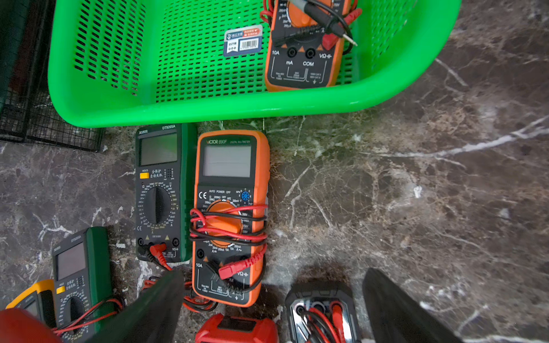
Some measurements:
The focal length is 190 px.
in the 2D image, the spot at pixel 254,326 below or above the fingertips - Below.
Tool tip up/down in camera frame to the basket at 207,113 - Up.
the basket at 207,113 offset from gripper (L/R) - Left: 0.052m.
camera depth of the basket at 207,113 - 0.152m.
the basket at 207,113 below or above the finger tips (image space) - Above.
